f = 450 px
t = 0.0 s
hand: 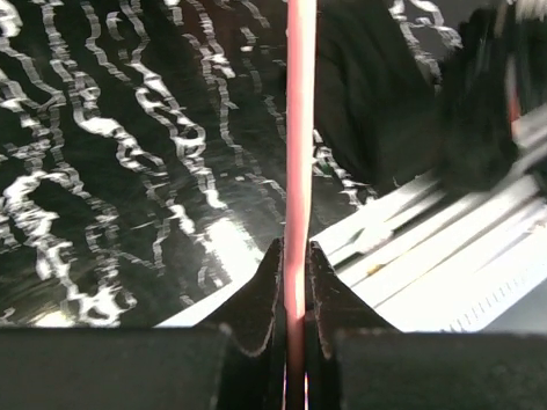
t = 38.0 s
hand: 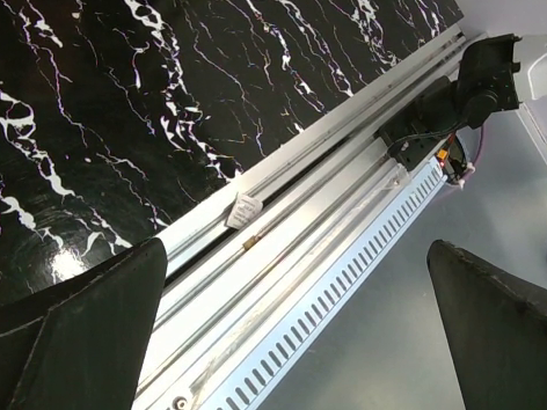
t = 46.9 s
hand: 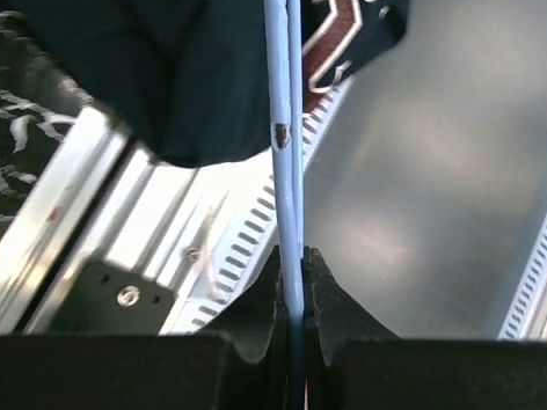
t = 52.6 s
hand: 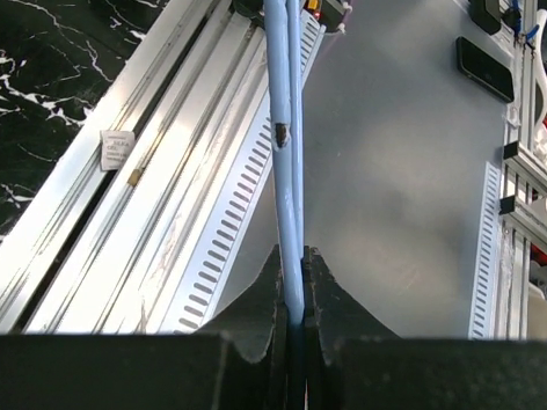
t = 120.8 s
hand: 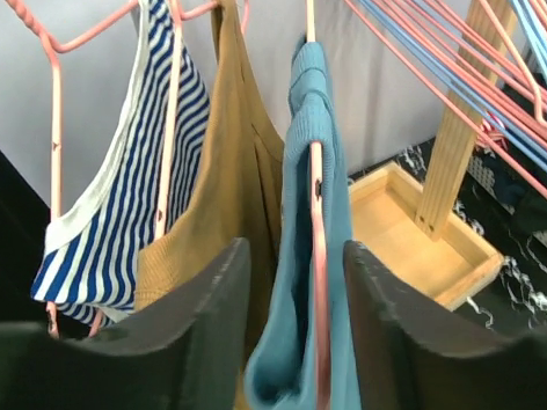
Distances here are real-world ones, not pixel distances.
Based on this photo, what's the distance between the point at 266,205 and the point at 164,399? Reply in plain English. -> Going straight from the point at 266,205 to the point at 164,399 covers 39.7 centimeters.
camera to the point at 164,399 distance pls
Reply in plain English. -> Judging by eye, the point at 164,399 is 6.8 centimeters from the camera.
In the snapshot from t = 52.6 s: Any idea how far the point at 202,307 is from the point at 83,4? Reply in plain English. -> The 3D distance between the point at 202,307 and the point at 83,4 comes to 30.0 centimeters.
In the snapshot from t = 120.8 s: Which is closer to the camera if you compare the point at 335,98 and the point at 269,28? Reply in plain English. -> Of the point at 335,98 and the point at 269,28, the camera is closer to the point at 269,28.
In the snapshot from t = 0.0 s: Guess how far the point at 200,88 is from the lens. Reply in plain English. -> The point at 200,88 sits 43.1 centimeters from the camera.
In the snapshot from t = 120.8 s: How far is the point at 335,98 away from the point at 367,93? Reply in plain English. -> As the crow flies, the point at 335,98 to the point at 367,93 is 5.8 centimeters.
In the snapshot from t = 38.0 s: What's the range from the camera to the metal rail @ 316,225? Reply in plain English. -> The depth of the metal rail @ 316,225 is 48.1 centimeters.
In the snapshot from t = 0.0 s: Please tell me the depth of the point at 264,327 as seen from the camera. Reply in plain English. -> Judging by eye, the point at 264,327 is 8.1 centimeters from the camera.
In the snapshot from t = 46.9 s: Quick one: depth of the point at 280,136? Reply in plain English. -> The z-distance from the camera to the point at 280,136 is 9.0 centimeters.
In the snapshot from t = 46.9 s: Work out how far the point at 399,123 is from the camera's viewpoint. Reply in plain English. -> The point at 399,123 lies at roughly 43.2 centimeters from the camera.
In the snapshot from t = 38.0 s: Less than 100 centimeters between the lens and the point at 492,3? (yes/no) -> yes
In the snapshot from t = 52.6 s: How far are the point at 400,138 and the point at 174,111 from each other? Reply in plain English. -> Measured in 3D, the distance from the point at 400,138 to the point at 174,111 is 31.0 centimeters.
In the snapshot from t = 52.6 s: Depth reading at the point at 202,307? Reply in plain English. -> The camera is separated from the point at 202,307 by 40.5 centimeters.
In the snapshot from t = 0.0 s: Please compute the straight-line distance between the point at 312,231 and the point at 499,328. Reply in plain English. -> The direct distance between the point at 312,231 and the point at 499,328 works out to 23.3 centimeters.
